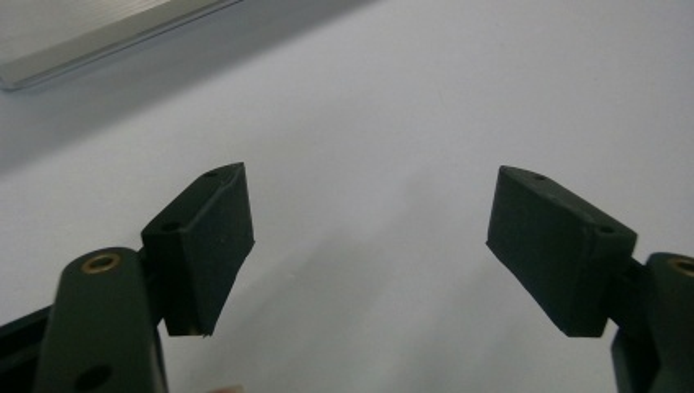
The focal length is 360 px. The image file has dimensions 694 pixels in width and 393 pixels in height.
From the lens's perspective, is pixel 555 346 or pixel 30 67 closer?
pixel 555 346

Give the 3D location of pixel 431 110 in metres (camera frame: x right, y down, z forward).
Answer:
(0.041, -0.042, 0.174)

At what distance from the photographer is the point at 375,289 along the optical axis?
0.130 meters

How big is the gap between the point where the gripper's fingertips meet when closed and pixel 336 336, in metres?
0.048

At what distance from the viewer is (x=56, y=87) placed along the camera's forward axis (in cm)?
16.6

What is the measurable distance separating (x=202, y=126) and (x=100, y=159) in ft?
0.141

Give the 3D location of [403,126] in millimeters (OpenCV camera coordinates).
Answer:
(27, -33, 168)

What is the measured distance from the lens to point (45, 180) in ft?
0.465

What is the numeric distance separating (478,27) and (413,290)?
6.51 inches

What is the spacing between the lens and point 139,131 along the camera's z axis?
15.7cm

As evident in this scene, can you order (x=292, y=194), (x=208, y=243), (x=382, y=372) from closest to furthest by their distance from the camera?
(x=208, y=243) < (x=382, y=372) < (x=292, y=194)

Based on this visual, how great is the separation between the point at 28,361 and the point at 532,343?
137mm

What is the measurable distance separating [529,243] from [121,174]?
15.2cm

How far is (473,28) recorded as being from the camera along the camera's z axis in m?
0.208

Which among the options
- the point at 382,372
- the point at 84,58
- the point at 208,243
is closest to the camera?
the point at 208,243

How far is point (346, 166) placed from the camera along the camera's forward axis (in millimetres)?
155

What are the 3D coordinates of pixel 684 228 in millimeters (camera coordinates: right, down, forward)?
(144, 13, 150)

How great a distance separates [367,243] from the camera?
0.138 m

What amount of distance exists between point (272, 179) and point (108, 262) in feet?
0.275

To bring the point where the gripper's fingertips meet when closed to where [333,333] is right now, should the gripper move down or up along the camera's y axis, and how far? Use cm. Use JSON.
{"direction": "down", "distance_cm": 4.5}

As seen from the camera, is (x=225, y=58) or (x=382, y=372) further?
(x=225, y=58)

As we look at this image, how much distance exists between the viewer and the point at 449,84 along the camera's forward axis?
7.25 inches

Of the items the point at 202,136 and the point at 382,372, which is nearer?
the point at 382,372

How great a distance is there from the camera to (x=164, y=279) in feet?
0.236

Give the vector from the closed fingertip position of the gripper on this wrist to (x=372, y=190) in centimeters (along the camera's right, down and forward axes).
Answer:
(0.1, -0.4, 3.8)

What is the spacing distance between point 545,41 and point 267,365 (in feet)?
0.732

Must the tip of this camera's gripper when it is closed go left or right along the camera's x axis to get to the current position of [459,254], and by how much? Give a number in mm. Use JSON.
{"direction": "right", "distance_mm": 34}
